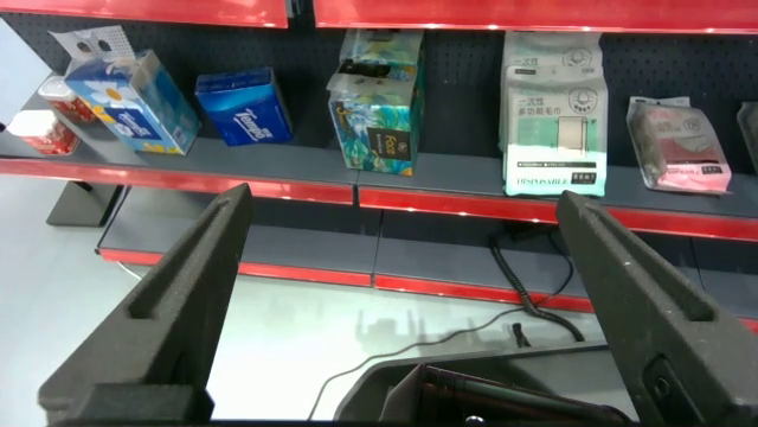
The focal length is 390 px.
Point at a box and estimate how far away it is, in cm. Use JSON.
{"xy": [238, 95], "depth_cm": 70.8}
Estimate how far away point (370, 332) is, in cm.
113.8
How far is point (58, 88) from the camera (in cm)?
84.3
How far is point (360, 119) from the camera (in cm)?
63.5
